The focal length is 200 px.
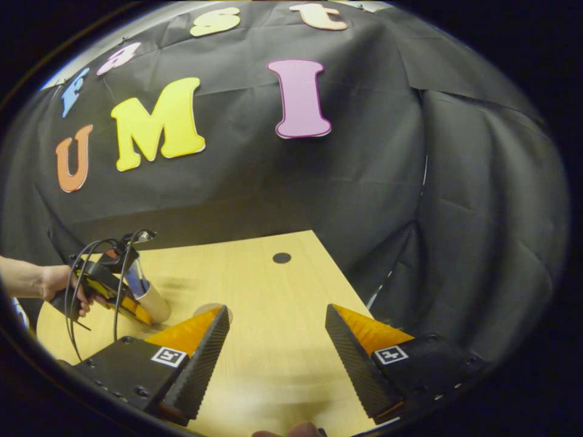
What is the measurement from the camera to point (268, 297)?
41.8cm

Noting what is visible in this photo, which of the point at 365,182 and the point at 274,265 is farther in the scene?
the point at 365,182

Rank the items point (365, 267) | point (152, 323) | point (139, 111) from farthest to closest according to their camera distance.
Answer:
1. point (365, 267)
2. point (139, 111)
3. point (152, 323)

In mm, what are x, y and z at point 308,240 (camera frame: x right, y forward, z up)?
(61, 678, -88)

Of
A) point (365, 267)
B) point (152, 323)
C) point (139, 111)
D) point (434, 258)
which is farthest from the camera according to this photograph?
point (365, 267)

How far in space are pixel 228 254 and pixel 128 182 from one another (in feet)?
1.584

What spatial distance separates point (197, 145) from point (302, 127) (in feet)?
1.133

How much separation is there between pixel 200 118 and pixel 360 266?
952 millimetres

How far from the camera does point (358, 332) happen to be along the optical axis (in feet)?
0.308

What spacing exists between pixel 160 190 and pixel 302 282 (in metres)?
0.566

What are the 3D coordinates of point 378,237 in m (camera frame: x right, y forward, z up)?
(0.391, 0.816, -0.095)

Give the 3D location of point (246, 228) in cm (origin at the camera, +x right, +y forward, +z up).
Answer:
(-16.1, 68.3, -4.0)

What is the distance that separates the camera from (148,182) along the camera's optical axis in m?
0.530

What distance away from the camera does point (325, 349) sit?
0.279 m

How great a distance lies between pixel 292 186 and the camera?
65.5 centimetres

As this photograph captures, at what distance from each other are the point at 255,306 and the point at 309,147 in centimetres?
55.4

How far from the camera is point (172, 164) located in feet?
1.746

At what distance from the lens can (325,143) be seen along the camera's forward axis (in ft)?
2.011

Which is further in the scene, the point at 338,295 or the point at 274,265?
the point at 274,265

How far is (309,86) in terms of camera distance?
51.6 cm

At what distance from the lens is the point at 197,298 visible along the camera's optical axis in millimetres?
391

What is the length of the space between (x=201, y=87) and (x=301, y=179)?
20.16 inches

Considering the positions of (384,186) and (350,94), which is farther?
(384,186)
